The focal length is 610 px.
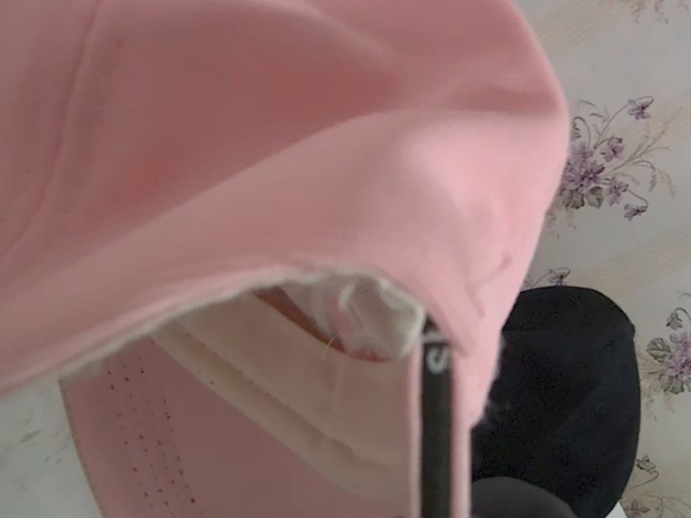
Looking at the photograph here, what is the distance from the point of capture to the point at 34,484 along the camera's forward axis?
0.229m

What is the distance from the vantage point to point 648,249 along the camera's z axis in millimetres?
588

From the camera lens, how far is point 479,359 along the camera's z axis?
74 millimetres

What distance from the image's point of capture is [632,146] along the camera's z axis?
1.861ft

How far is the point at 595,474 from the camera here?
14.33 inches

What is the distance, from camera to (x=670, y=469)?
0.642m

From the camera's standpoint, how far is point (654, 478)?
65.3 cm

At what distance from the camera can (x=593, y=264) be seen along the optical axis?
621 millimetres

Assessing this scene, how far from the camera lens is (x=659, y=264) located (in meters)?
0.587
